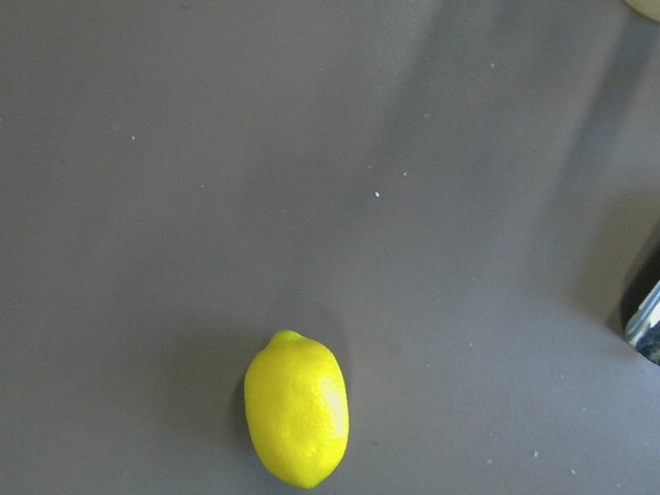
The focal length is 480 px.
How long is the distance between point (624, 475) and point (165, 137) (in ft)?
1.291

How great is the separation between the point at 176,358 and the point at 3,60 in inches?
9.07

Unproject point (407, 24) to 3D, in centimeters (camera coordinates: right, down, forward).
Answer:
(5.2, -15.2, 32.6)

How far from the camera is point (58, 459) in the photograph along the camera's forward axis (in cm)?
31.8

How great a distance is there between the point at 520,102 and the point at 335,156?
133mm

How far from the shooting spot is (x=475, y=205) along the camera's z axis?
0.328 metres

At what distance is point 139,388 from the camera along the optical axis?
1.051 ft

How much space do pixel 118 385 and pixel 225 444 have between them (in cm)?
8.2

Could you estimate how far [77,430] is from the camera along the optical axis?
31.9cm

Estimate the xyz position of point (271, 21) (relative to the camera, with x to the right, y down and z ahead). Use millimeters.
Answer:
(-40, -152, 323)

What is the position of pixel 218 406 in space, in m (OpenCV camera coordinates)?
(-0.076, 0.109, 0.322)

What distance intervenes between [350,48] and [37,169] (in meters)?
0.225

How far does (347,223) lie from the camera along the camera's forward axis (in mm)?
325

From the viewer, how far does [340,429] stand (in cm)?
27.3

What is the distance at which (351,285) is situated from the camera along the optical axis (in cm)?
32.5

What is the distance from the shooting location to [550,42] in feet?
1.081

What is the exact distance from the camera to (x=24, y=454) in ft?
1.041

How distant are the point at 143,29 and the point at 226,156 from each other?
0.332 feet
